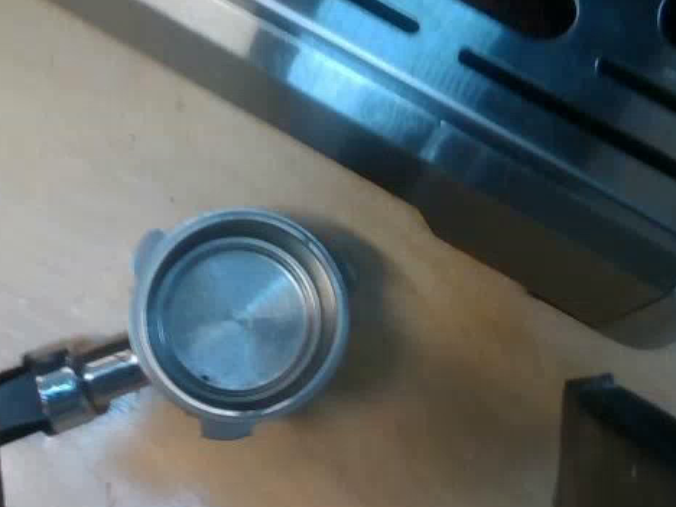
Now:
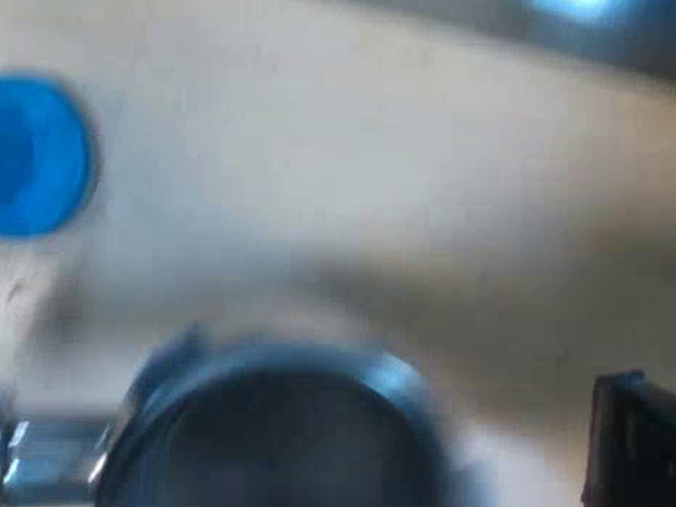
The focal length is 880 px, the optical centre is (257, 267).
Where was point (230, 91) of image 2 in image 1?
[2, 86]
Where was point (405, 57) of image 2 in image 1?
[166, 99]
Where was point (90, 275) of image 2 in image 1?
out of view
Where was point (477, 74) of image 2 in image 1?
[222, 129]
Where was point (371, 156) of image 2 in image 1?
[120, 175]
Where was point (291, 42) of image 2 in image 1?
[69, 59]
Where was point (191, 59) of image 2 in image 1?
out of view
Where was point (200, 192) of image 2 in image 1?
out of view
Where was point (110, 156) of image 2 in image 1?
out of view
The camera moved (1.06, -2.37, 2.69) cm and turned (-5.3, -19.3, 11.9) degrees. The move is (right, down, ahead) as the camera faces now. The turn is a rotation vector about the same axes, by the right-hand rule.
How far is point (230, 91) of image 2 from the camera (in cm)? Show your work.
Same point in image 1: (2, 86)
Lens distortion: small
With the camera's turn undone = (2, 86) rotated by (5.3, 19.3, -11.9) degrees = (262, 35)
Shift in y = 35 - 91 = -56 px
Pixels from centre = 35 - 267 = -232 px
Depth = (focal length × move down - pixels from centre × move ahead) / shift = (880 × (-2.37) - (-232) × 2.69) / (-56) = (-2085.6 - (-624.08)) / (-56) = -1461.52 / (-56) = 26.1 cm
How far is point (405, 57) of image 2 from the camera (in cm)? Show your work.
Same point in image 1: (166, 99)
Lens distortion: small
With the camera's turn undone = (166, 99) rotated by (5.3, 19.3, -11.9) degrees = (422, 1)
Shift in y = 1 - 57 = -56 px
Pixels from centre = 1 - 267 = -266 px
Depth = (focal length × move down - pixels from centre × move ahead) / shift = (880 × (-2.37) - (-266) × 2.69) / (-56) = (-2085.6 - (-715.54)) / (-56) = -1370.06 / (-56) = 24.5 cm
